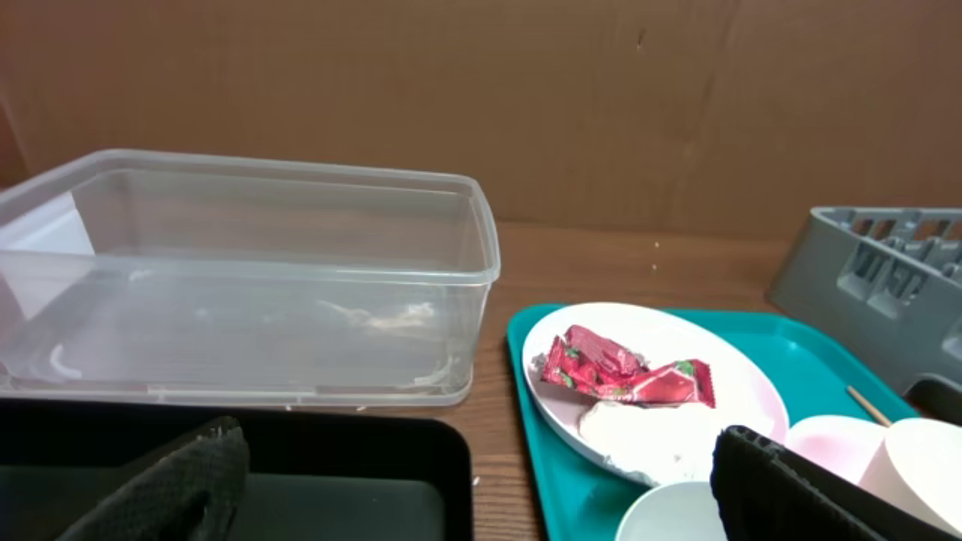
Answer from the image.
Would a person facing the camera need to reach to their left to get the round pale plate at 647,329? Yes.
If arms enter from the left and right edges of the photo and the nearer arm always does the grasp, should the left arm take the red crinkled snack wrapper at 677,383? No.
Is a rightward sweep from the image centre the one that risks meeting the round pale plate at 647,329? Yes.
